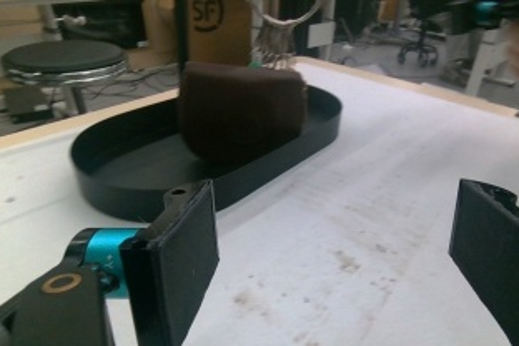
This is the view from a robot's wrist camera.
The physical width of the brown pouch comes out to 109 mm.
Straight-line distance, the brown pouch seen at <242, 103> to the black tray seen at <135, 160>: 119 mm.
